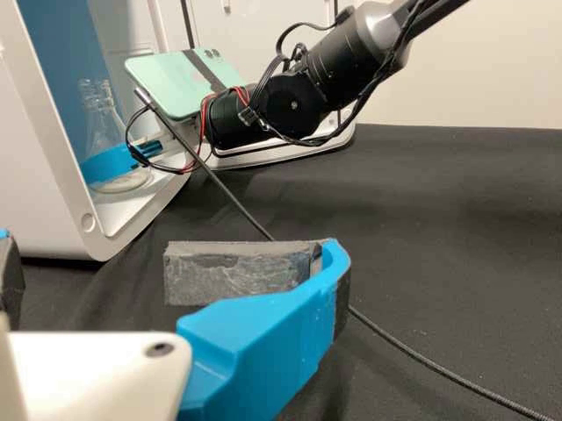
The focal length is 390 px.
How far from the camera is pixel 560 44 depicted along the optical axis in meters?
0.56

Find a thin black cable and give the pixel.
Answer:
(264,231)

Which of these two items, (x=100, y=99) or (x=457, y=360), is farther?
(x=100, y=99)

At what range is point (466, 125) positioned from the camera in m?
0.66

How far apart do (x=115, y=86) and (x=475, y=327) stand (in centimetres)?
50.3

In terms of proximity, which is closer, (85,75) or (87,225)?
(87,225)

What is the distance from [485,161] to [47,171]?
528 millimetres

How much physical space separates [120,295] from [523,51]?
0.63 meters

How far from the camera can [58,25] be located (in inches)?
17.64

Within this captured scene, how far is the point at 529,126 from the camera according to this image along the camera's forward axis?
624 millimetres

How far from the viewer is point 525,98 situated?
60.8 cm

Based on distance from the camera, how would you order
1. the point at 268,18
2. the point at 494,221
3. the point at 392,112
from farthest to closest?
1. the point at 392,112
2. the point at 268,18
3. the point at 494,221

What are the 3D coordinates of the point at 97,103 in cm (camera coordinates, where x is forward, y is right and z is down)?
(47.9, -21.8, -13.0)

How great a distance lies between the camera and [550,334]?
28.9cm

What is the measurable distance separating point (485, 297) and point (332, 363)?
0.468 ft

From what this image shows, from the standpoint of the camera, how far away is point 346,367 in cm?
28.1

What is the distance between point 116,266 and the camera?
1.366 feet

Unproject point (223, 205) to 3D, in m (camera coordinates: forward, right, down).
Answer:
(0.513, -0.073, -0.008)
